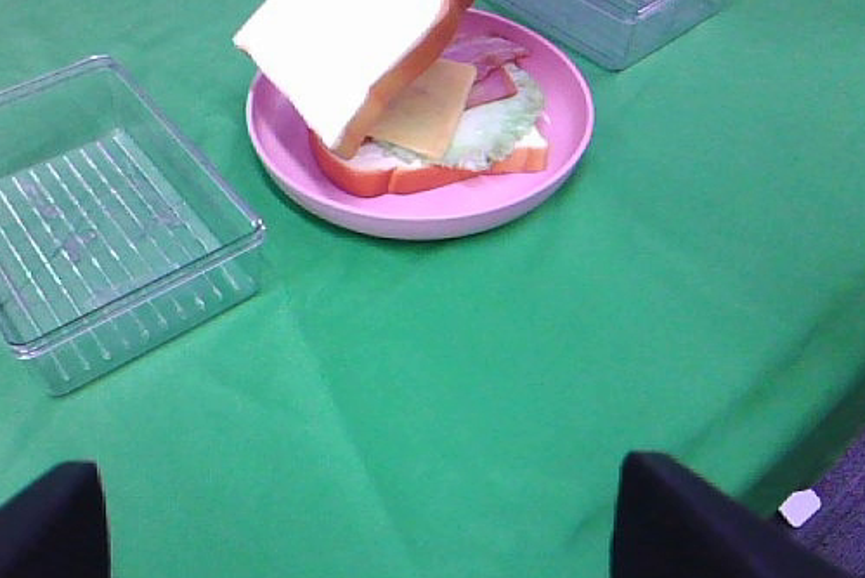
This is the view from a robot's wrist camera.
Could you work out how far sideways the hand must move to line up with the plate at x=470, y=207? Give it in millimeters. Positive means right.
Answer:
71
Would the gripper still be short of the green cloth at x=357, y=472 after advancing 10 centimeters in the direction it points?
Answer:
Yes.
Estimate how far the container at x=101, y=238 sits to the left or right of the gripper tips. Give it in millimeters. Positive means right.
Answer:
-142
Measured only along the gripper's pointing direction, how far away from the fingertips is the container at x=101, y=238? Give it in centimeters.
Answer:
37
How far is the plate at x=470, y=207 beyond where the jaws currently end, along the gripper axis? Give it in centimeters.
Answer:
38
